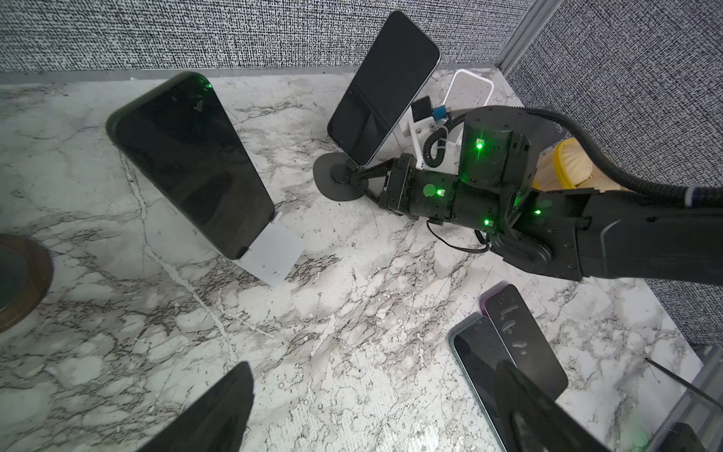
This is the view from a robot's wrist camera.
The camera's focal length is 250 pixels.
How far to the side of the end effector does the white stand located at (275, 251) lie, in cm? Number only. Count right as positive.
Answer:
-11.5
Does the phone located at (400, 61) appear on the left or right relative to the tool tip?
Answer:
right
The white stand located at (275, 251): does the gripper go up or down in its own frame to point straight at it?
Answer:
down
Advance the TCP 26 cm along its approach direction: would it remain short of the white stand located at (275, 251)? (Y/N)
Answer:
N
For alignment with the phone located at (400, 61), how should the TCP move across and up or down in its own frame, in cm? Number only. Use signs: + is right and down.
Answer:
3.4, -11.9
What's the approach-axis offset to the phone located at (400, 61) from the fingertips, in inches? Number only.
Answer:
10.1
